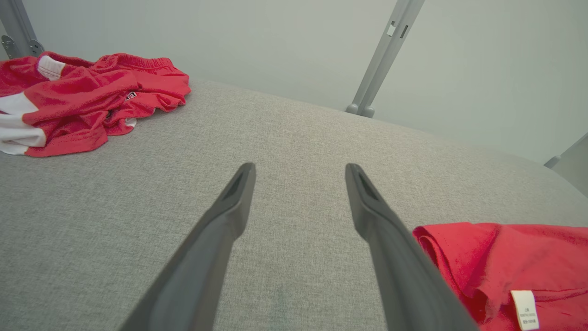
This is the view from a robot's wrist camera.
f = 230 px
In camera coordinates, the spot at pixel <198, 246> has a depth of 6.8 cm.
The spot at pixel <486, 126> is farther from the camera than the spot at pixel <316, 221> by 56.9 cm.
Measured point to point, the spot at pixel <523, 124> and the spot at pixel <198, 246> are 114.6 cm apart.
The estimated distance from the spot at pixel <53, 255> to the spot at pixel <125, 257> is 5.0 cm.
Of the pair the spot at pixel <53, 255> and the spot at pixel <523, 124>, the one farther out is the spot at pixel <523, 124>.
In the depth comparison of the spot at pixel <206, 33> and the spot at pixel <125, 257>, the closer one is the spot at pixel <125, 257>.
